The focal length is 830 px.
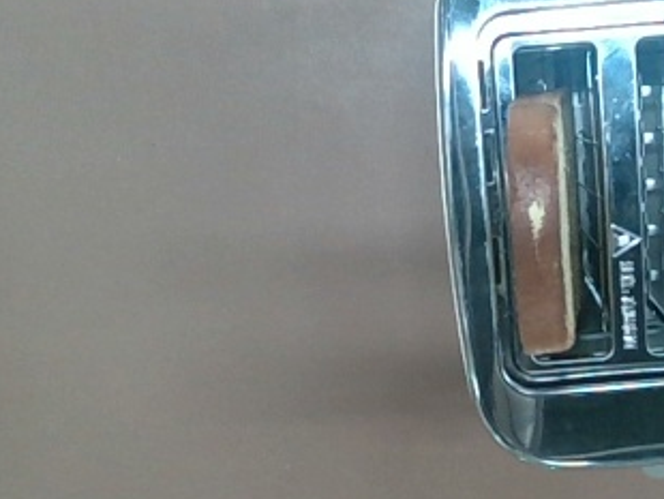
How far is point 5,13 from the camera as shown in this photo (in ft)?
1.88

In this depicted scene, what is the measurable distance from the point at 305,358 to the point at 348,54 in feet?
0.68

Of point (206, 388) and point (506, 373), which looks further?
point (206, 388)

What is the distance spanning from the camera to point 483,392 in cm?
37.4

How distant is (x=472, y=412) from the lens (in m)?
0.56

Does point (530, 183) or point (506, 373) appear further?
point (506, 373)

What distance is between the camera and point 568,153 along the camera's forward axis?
34.3cm

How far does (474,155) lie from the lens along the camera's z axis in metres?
0.36

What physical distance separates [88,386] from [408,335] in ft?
0.74

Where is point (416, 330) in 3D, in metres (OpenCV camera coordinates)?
(0.058, 0.055, 0.560)

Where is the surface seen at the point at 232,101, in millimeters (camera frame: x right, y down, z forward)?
(-63, -96, 556)

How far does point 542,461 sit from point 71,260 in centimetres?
36.1

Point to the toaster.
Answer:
(620, 236)

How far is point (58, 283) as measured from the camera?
1.965 ft

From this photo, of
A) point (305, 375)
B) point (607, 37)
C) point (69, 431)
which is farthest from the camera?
point (69, 431)

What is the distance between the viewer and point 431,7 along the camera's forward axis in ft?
1.71

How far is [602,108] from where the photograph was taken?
1.129 feet

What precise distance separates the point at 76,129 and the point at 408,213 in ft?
0.74
